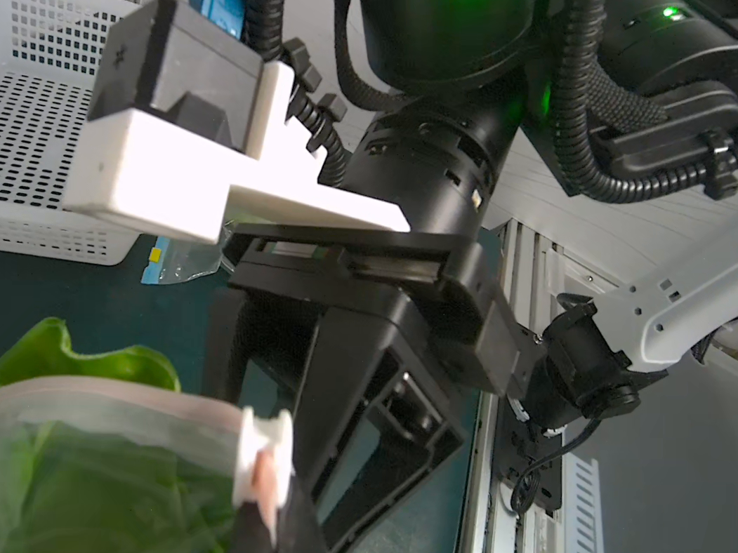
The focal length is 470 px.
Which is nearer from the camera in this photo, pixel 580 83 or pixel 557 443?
pixel 580 83

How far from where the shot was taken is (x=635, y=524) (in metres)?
0.561

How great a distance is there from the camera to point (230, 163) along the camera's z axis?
9.2 cm

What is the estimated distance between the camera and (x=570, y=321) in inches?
20.25

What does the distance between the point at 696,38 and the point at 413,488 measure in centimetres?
16.7

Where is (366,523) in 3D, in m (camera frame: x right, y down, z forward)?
(-0.003, 0.077, 0.167)

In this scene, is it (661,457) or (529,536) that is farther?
(661,457)

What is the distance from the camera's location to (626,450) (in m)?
0.618

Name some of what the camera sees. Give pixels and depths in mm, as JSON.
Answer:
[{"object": "white slider", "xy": [262, 457], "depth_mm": 86}]

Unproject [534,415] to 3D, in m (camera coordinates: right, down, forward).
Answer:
(0.161, 0.131, 0.543)

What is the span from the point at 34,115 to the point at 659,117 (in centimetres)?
59.8

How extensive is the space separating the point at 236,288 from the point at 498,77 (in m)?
0.110

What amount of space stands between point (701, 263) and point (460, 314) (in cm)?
37.4

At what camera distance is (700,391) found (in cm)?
74.4

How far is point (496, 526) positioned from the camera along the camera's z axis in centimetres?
48.2

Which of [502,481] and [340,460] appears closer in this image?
[340,460]

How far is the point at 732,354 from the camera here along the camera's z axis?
0.824 metres

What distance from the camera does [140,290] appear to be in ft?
1.422
